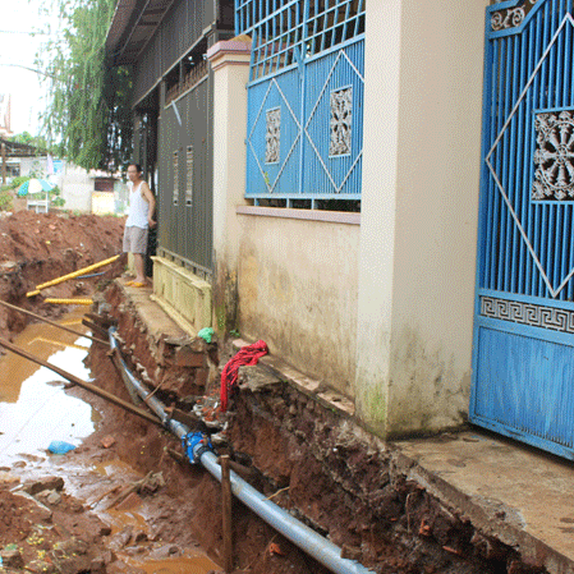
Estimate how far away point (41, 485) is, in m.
7.29
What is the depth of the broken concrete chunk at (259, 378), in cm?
603.5
